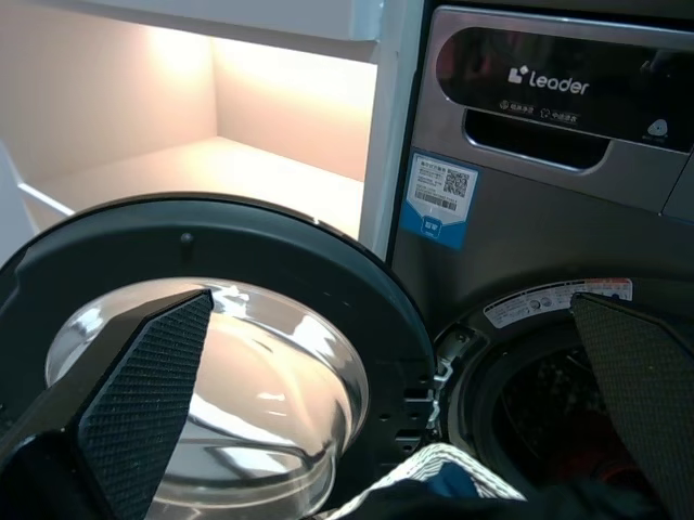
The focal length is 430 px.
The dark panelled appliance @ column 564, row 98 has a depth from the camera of 28.8 cm.
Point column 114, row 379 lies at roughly 6.8 cm from the camera.
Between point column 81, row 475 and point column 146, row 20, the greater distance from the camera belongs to point column 146, row 20.
